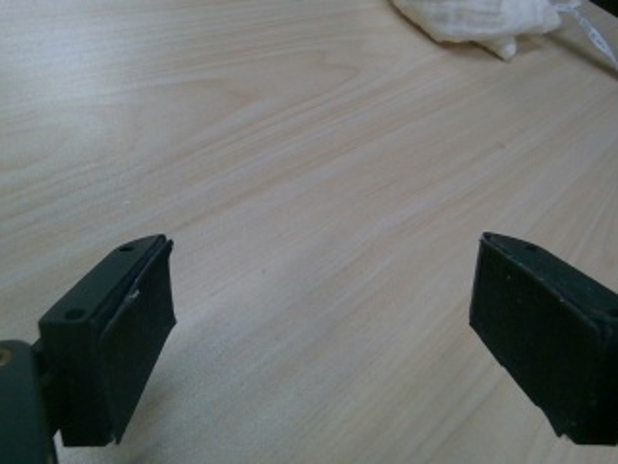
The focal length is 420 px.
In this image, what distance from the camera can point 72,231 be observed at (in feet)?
0.445

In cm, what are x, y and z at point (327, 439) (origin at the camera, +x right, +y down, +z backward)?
(0.5, 6.2, -12.5)

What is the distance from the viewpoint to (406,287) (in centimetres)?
16.8

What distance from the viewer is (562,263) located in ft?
0.278

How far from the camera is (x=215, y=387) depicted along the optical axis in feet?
0.405

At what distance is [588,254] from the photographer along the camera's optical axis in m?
0.216

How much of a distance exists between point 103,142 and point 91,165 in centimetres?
1.3

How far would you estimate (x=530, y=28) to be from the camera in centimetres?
33.2

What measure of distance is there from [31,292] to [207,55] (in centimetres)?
14.7

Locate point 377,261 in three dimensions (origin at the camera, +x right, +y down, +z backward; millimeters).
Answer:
(27, 12, -170)

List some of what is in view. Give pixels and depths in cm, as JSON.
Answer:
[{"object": "white cloth", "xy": [481, 20], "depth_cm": 30.7}]

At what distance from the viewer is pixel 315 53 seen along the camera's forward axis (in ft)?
0.812

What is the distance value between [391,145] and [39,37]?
0.571ft

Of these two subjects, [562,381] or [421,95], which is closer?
[562,381]

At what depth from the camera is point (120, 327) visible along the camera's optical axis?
0.069 meters

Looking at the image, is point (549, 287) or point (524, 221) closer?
point (549, 287)

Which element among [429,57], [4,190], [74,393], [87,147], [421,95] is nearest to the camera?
[74,393]

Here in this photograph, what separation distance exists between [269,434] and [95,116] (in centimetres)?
13.8
